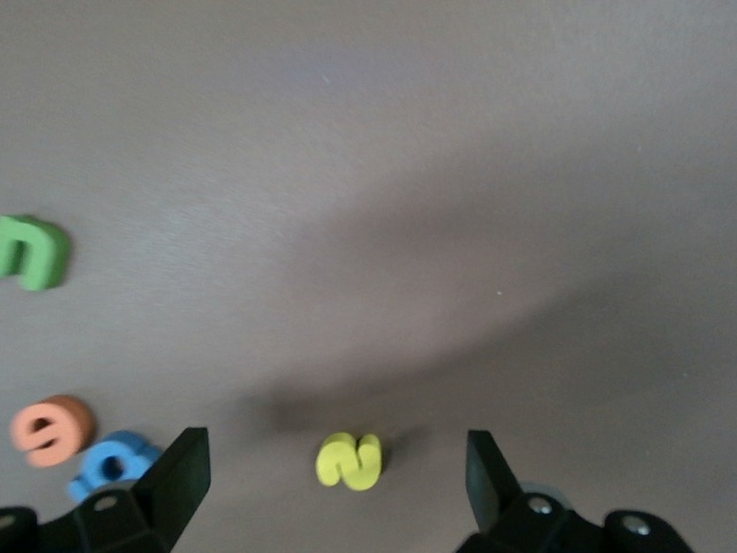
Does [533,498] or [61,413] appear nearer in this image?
[533,498]

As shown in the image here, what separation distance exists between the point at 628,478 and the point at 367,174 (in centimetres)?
16.0

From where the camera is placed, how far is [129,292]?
17.3cm

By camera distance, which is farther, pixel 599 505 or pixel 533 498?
pixel 599 505

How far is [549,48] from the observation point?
15.7 cm

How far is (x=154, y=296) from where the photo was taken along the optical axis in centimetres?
17.3

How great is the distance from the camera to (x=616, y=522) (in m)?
0.097

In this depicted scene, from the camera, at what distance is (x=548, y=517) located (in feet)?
0.329

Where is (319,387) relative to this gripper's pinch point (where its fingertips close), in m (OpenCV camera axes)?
(-0.010, -0.017, 0.012)

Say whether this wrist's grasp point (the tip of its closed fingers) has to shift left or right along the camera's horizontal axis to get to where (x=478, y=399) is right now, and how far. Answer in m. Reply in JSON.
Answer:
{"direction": "right", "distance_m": 0.053}

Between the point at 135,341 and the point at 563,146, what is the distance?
0.180 metres

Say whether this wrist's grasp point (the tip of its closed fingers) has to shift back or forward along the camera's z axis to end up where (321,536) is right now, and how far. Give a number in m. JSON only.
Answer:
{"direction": "forward", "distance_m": 0.022}

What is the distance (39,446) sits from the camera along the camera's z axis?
17.3cm

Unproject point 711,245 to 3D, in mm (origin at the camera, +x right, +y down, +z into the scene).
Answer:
(127, -12, 165)

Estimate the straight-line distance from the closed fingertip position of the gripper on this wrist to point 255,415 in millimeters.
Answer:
39

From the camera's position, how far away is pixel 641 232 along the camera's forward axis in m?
0.165

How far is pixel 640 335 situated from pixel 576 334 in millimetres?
25

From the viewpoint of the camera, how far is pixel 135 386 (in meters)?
0.178

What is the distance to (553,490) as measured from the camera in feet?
0.585

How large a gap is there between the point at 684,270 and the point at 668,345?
2.9 centimetres

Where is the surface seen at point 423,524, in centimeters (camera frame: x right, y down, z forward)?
(2.2, 10.2, 18.3)

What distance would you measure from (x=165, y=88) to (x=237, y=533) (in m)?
0.180

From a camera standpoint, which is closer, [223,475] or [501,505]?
[501,505]

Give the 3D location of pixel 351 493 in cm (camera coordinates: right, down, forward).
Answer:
(-0.8, 8.9, 18.2)

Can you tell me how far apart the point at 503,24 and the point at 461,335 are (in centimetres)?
11.4
